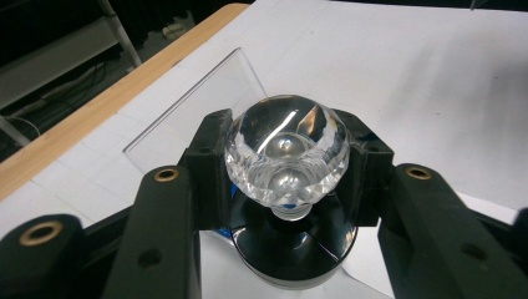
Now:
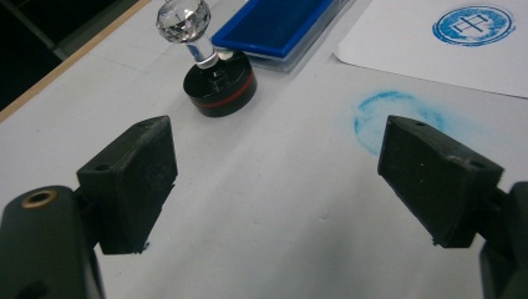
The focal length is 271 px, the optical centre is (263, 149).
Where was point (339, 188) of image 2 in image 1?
out of view
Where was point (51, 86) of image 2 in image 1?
out of view
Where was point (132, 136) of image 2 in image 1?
on the gripper
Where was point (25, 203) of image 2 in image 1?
on the gripper
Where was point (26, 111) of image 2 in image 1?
out of view
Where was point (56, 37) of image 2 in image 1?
out of view
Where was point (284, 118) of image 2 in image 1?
out of view
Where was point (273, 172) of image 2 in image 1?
out of view
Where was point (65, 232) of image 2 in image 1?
on the gripper
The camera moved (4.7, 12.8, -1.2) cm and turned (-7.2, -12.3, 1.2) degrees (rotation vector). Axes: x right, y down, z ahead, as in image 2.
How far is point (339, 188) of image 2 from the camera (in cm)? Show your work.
Match in image 1: out of view, so can't triangulate
Depth ~ 14.1 cm
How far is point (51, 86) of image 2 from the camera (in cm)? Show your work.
Match in image 1: out of view, so can't triangulate
Depth ~ 33.5 cm
